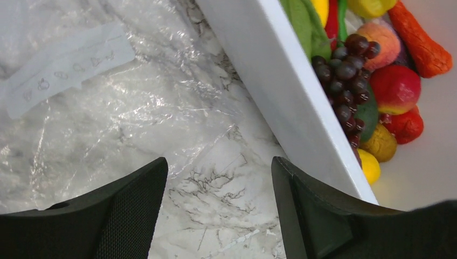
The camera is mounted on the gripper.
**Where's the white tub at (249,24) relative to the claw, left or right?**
Right.

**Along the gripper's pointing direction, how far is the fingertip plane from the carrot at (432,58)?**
~20.5 centimetres.

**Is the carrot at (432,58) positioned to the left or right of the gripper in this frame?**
Right.

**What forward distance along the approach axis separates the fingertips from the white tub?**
~9.9 centimetres.

